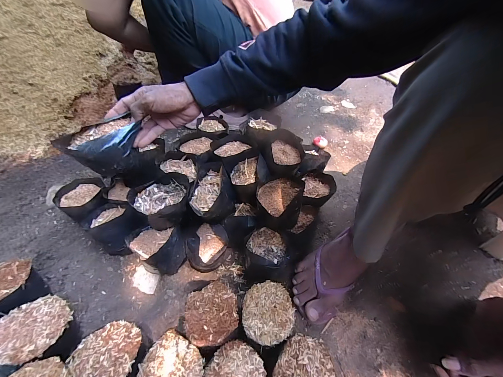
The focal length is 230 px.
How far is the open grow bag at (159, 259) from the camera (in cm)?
50.6
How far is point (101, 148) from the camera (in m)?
0.356
